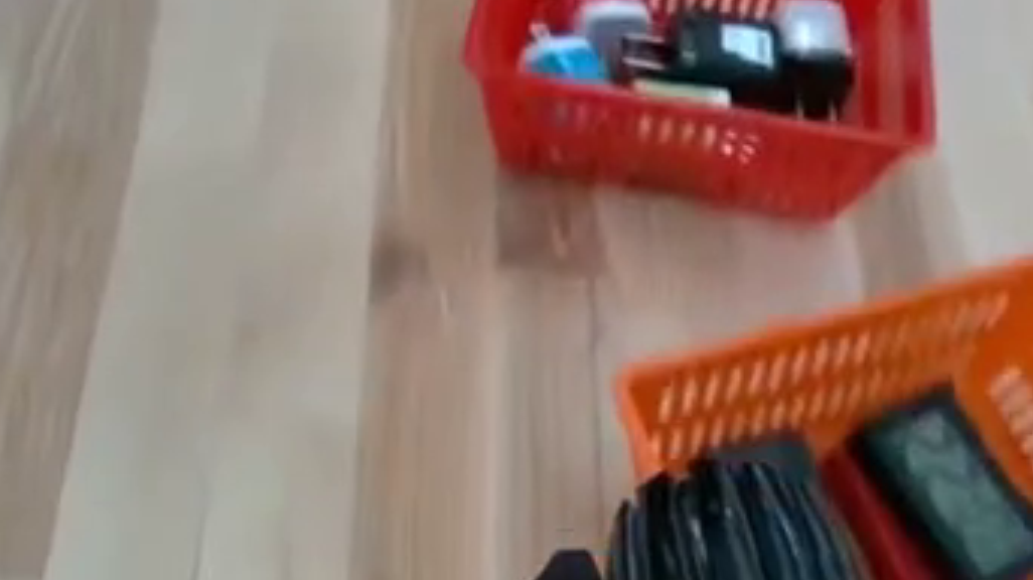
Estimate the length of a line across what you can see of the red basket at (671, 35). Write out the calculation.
True size: about 15.2 cm
Edges: (478, 2), (930, 81)
Apparent size = sqrt((930 - 478)^2 + (81 - 2)^2) = 459 px
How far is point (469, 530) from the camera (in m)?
0.301
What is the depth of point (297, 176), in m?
0.355
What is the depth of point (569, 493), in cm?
30.9
